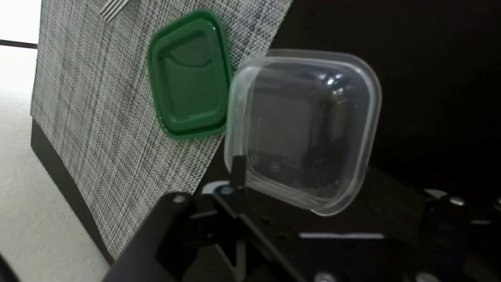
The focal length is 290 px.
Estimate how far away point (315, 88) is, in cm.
14.6
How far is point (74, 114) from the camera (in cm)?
36.4
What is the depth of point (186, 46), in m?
0.222
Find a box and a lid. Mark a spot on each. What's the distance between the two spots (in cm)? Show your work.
Box: at (289, 121), depth ≈ 15.7 cm
Lid: at (191, 78), depth ≈ 22.5 cm
Difference in the image plane ≈ 7.9 cm
Depth difference = 22.5 − 15.7 = 6.8 cm
Straight-line distance = √(difference in the image plane² + depth difference²) = √(7.9² + 6.8²) = 10.4 cm
